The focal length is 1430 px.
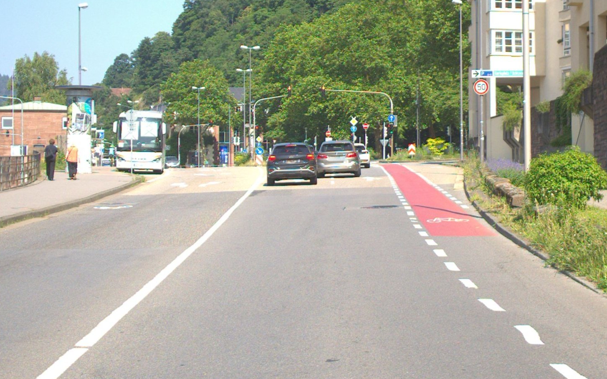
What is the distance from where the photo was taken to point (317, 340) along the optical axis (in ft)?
36.6

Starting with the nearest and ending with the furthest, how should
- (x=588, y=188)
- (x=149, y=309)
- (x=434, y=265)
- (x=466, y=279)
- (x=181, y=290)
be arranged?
(x=149, y=309)
(x=181, y=290)
(x=466, y=279)
(x=434, y=265)
(x=588, y=188)

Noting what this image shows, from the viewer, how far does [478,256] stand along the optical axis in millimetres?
19208

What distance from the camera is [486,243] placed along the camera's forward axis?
2152 cm

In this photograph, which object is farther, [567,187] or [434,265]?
[567,187]

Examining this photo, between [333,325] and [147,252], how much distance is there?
28.0ft

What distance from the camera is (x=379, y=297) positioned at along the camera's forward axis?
570 inches

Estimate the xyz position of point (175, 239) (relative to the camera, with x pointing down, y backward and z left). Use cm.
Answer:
(82, -2332, 209)

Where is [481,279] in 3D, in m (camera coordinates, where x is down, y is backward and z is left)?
(1.02, -16.22, -2.02)

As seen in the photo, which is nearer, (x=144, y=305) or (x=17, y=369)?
(x=17, y=369)

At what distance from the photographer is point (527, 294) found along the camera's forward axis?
14.8m

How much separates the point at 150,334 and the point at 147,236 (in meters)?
13.1

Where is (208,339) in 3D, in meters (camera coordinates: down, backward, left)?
(1.17, -11.26, 0.75)

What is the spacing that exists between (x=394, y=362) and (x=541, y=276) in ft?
22.9

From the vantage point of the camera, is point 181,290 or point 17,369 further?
point 181,290

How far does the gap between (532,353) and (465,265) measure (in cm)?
718

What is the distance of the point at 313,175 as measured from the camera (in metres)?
49.8

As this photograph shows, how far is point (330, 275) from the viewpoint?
657 inches

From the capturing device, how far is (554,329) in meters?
12.2

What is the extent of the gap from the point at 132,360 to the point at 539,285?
6.79 metres

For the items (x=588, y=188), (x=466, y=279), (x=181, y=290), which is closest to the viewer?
(x=181, y=290)

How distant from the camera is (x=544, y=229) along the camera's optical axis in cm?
2092

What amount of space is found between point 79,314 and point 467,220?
1531 cm
